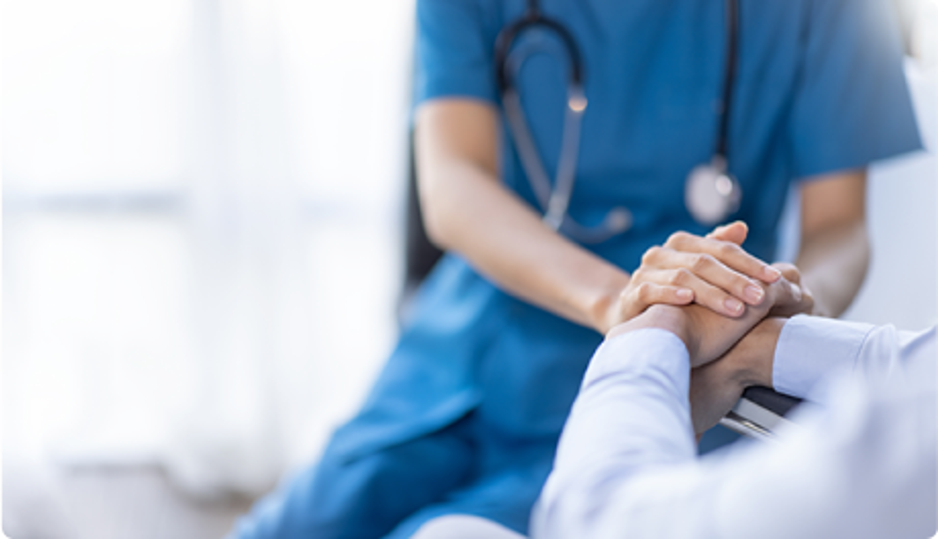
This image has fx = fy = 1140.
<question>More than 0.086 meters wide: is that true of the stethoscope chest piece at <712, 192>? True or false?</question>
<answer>False.</answer>
